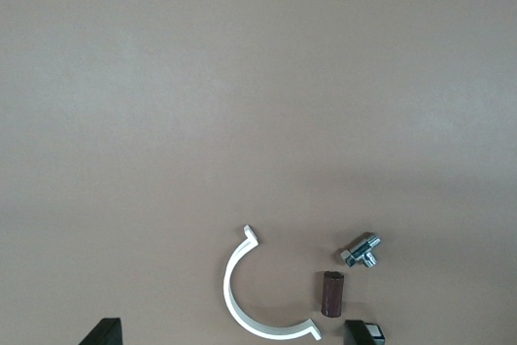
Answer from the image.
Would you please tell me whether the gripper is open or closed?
It is open.
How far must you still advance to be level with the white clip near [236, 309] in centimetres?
38.3
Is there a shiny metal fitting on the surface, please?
Yes, there is.
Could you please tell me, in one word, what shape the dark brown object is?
Cylinder
